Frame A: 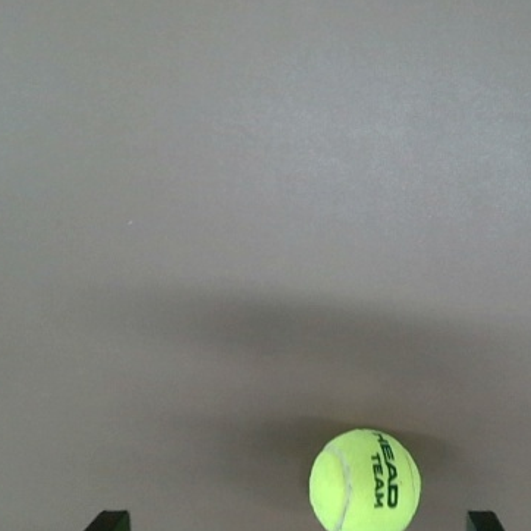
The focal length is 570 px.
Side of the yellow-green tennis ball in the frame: right.
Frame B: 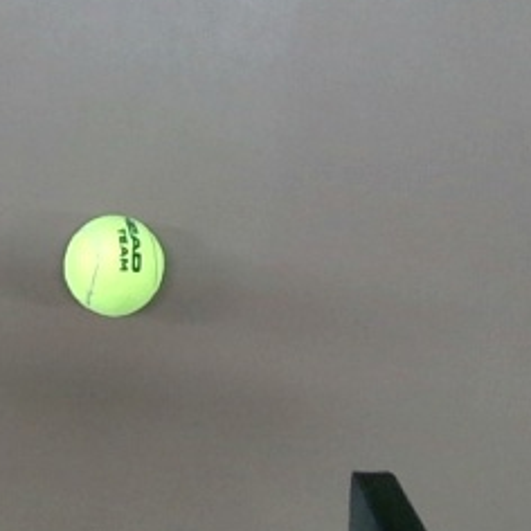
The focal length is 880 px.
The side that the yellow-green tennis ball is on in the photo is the left.
